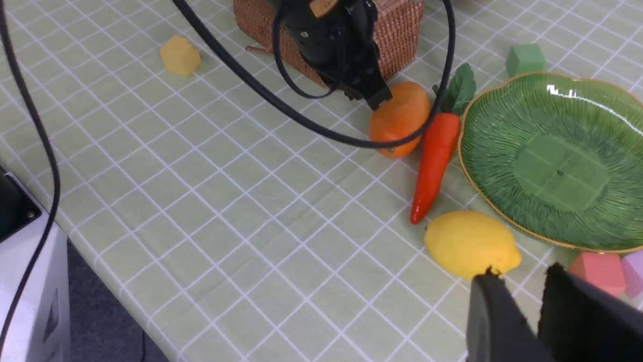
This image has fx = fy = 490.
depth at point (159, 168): 59.0 cm
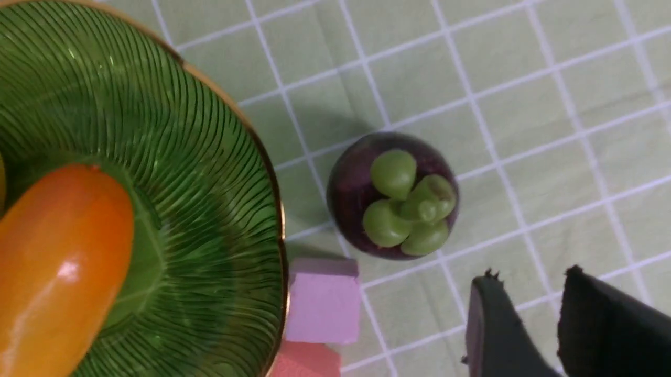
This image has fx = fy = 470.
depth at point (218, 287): 26.5 cm
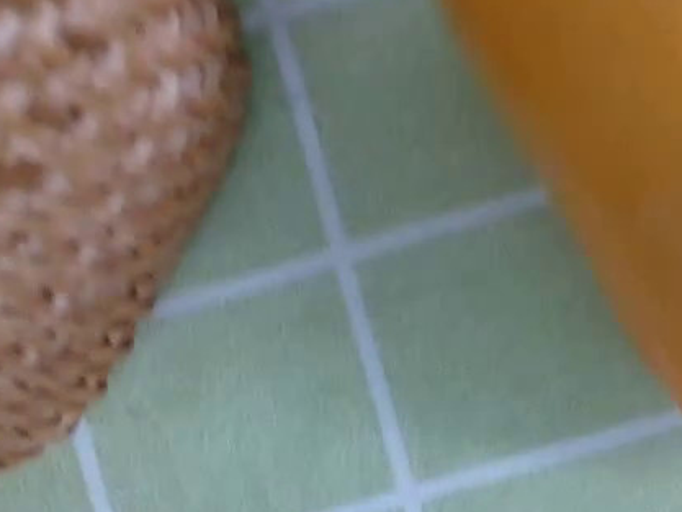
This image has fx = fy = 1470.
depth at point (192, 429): 23.8 cm
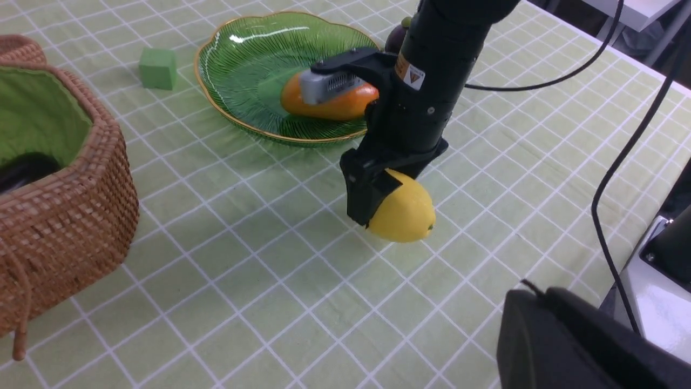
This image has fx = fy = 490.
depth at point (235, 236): 49.2 cm
